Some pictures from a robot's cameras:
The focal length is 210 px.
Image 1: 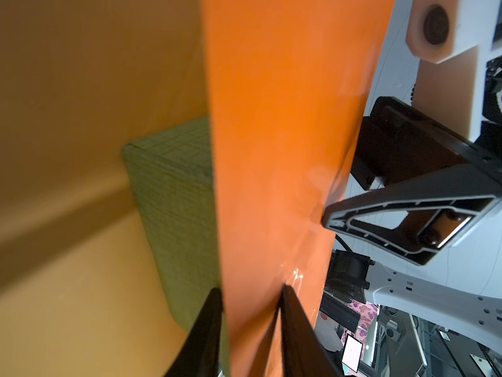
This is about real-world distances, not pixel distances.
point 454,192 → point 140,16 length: 17.3 cm.
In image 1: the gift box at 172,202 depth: 8.4 cm.
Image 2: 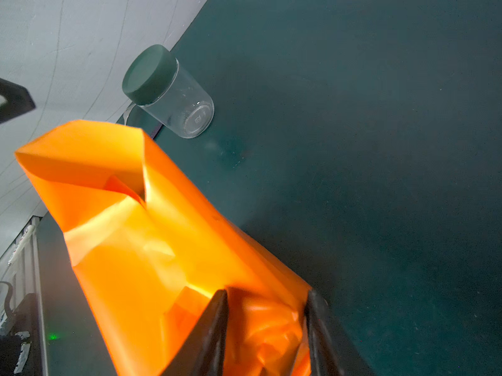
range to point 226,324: 9.6 cm.
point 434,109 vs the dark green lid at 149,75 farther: The dark green lid at 149,75.
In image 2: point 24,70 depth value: 42.9 cm.
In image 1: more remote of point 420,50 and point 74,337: Point 420,50.
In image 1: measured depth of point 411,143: 15.5 cm.
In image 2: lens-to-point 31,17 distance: 40.5 cm.
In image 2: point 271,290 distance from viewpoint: 9.4 cm.
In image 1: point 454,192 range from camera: 11.9 cm.
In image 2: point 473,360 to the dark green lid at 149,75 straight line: 40.5 cm.
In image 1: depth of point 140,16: 7.8 cm.
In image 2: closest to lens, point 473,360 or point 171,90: Point 473,360.
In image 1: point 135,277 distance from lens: 11.4 cm.
